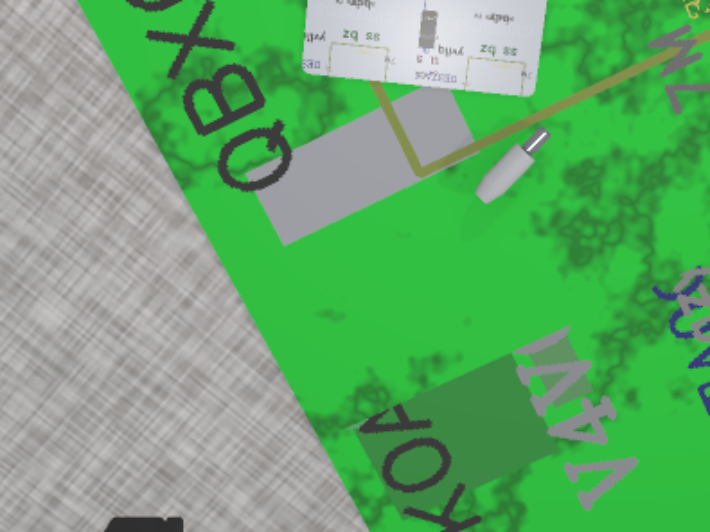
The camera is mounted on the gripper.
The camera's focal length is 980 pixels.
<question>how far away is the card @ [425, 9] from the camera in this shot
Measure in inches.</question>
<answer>Its depth is about 13.8 inches.</answer>
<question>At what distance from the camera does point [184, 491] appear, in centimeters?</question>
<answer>Maybe 40.8 centimeters.</answer>
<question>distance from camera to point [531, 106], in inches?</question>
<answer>Point [531, 106] sits about 14.1 inches away.</answer>
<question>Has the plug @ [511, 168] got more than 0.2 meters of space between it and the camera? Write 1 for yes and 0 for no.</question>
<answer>1</answer>
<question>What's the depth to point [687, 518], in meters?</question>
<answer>The depth is 0.403 meters.</answer>
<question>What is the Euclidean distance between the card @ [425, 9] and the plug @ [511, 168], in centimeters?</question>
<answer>I'd say 6.5 centimeters.</answer>
